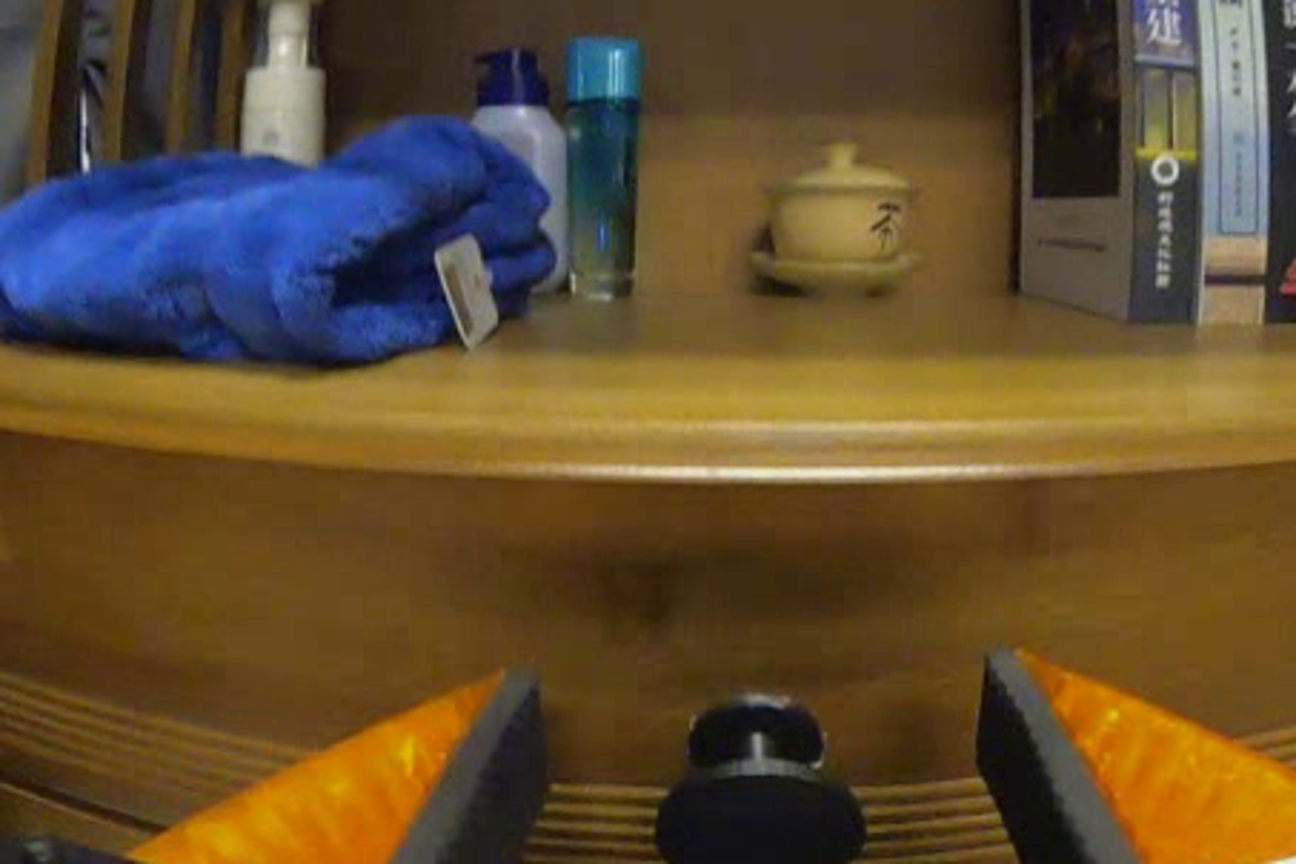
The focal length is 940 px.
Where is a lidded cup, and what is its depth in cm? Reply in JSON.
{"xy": [839, 218], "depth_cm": 47.9}
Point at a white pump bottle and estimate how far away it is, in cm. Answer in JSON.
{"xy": [284, 75], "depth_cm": 44.8}
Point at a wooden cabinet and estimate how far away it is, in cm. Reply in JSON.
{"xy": [730, 590], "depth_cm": 19.2}
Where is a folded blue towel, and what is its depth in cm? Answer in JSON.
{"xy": [258, 247], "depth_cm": 22.6}
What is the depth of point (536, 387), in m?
0.237
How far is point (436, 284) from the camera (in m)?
0.302
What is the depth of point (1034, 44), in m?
0.507
